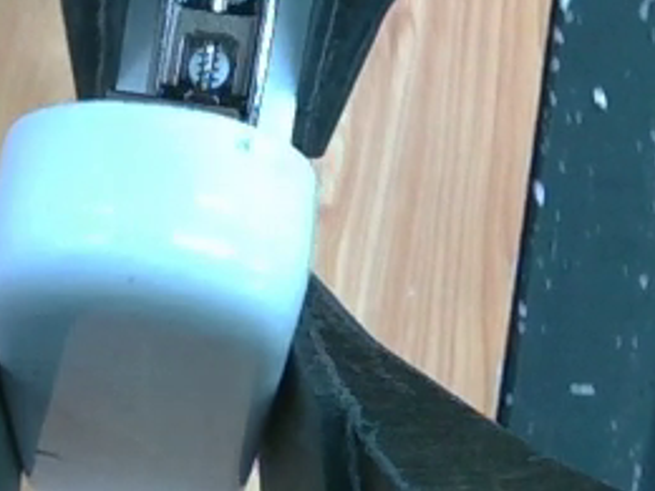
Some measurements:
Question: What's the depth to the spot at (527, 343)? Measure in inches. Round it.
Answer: Its depth is about 16 in.

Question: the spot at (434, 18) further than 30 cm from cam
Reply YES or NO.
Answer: YES

